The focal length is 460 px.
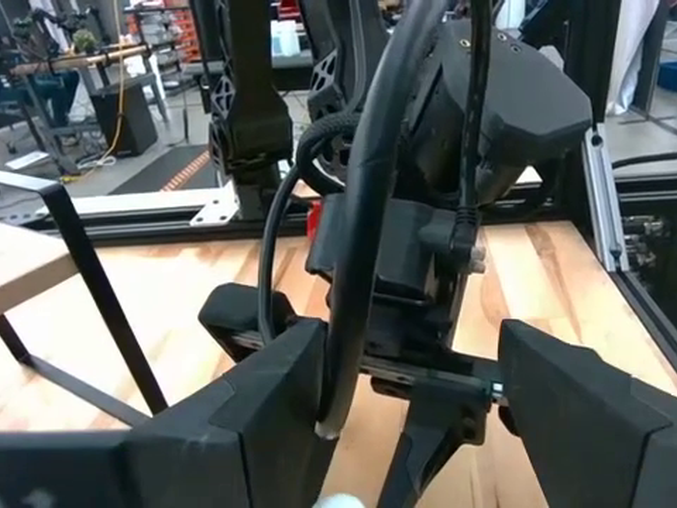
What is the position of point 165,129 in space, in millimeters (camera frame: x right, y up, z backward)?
(-1606, 1167, -4391)

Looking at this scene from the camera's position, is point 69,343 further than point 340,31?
Yes

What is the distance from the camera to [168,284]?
1.594 ft

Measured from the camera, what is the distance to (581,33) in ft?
1.294

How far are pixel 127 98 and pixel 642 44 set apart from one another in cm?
399.8

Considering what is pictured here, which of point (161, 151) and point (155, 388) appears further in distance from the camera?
point (161, 151)

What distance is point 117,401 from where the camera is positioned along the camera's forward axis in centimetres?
34.1

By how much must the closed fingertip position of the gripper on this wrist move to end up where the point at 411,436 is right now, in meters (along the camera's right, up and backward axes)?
(0.011, -0.051, -0.067)

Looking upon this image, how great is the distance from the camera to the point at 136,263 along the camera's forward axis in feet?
1.752

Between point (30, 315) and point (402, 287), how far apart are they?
442 mm

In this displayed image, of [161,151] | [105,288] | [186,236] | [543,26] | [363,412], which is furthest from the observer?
[161,151]

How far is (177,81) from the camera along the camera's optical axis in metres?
4.779

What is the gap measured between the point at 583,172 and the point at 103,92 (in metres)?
4.111

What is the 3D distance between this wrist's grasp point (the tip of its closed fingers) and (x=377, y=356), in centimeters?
9.3

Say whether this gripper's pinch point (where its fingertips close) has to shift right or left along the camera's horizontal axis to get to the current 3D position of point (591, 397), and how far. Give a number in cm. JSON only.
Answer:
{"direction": "right", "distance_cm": 2.0}

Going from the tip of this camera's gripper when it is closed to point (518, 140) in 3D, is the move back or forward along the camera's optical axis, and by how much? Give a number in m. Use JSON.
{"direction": "forward", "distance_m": 0.053}

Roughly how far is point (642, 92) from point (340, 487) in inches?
158.17

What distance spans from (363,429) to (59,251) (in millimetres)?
198

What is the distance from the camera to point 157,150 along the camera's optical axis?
398.9 cm

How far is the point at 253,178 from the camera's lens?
0.531m

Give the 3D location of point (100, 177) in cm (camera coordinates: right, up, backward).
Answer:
(-176.6, 57.3, -352.9)

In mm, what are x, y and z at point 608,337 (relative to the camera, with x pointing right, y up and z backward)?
(201, -62, -324)

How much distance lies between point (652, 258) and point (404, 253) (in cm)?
46.4

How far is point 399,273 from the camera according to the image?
0.168 metres

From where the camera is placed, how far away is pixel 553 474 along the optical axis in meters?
0.077

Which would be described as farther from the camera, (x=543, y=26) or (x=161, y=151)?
(x=161, y=151)

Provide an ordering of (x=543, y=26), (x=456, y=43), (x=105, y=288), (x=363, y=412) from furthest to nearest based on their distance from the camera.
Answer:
1. (x=543, y=26)
2. (x=363, y=412)
3. (x=105, y=288)
4. (x=456, y=43)
